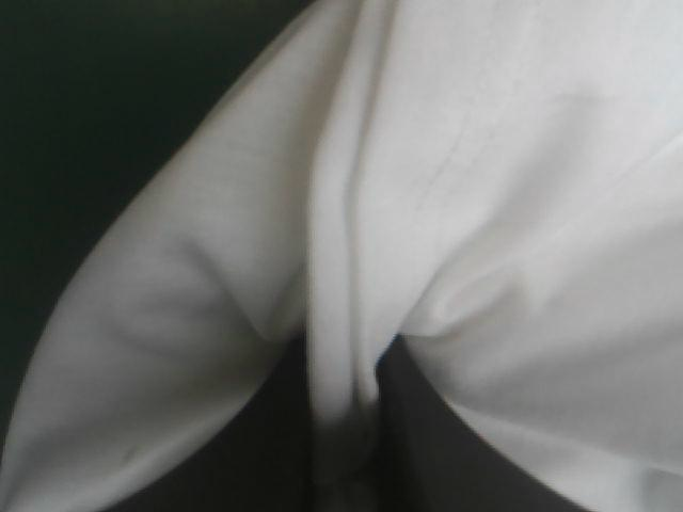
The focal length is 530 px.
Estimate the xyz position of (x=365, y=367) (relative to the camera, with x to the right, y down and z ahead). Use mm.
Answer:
(5, 25, 96)

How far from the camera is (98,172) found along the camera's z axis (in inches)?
4.76

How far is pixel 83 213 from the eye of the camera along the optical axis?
0.122 metres

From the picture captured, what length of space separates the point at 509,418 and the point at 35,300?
11.4 centimetres

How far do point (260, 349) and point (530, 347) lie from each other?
60mm

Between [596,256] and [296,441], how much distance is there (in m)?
0.083

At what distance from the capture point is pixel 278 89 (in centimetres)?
9.9

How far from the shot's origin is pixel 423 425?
81mm

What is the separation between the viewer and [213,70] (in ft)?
0.383

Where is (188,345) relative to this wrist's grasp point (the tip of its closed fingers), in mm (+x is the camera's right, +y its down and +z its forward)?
(-33, -8, -12)

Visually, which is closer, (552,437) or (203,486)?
(203,486)

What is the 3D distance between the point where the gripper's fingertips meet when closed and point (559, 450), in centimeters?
5.4

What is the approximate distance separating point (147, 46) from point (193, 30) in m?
0.011

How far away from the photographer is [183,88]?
0.117 meters

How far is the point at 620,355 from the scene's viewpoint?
0.405 feet

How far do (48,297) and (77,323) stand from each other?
0.085 feet

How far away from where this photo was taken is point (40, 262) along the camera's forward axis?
12.4 cm

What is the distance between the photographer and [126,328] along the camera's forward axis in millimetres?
107

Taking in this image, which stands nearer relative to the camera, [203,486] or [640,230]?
[203,486]

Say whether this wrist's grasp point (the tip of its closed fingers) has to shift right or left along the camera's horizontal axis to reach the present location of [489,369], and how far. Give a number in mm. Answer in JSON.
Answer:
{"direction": "right", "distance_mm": 32}

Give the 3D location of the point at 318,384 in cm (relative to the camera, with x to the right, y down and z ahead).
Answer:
(-0.4, 2.8, 9.5)

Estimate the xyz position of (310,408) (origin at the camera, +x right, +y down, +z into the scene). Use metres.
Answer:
(-0.005, 0.029, 0.087)

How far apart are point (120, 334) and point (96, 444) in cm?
2.7

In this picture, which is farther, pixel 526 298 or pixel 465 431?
pixel 526 298
